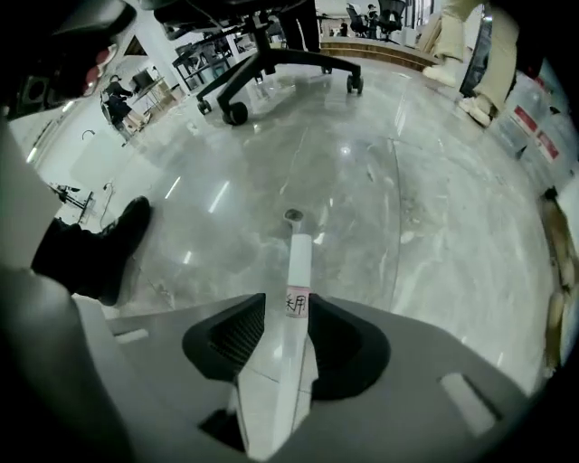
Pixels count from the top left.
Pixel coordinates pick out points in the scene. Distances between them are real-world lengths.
The straight-line distance between the point at 303,147 and the point at 312,226 is 6 inches.
In this image, the depth of the point at 312,226 is roughly 7 inches.
Of the point at 201,177 and the point at 273,186, the one farther from the camera is the point at 201,177.
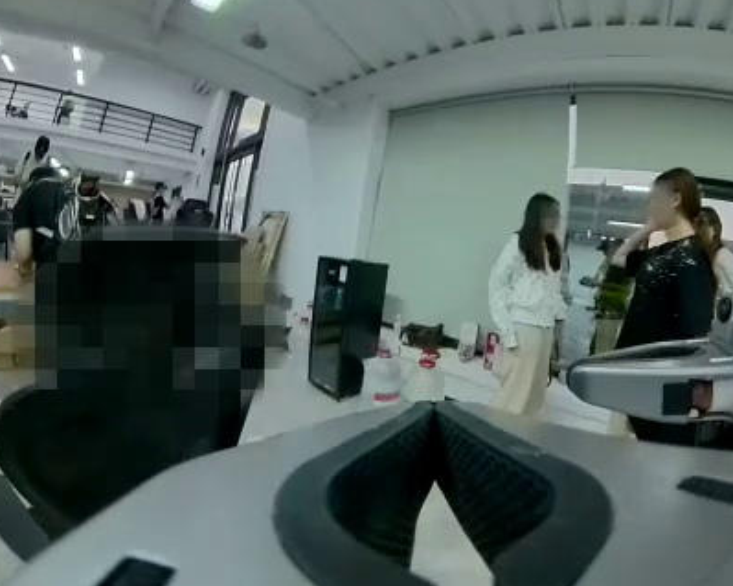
The straight-line distance between the point at 456,195 and the point at 309,177 is 73 inches.
In this image, the depth of the point at 335,179 is roughly 113 inches.
Of the point at 456,195 and the point at 316,87, the one farther from the camera is the point at 316,87.
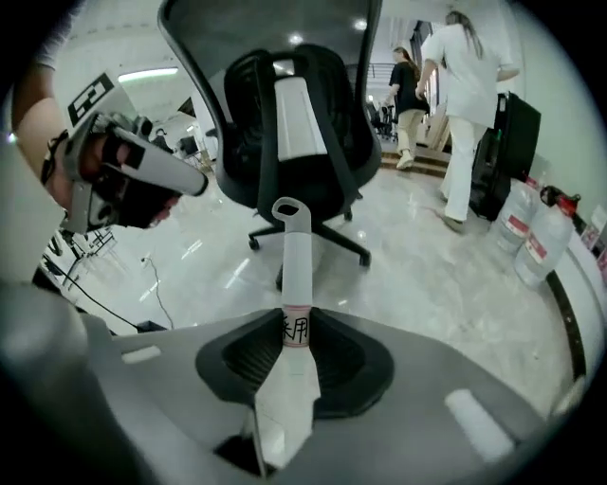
The straight-line distance between the point at 388,250 and the point at 251,253 is 30 inches.
In this image, the depth of the point at 409,316 is roughly 17 inches.
Of the point at 301,371 and the point at 170,219, the one farther from the camera is the point at 170,219.
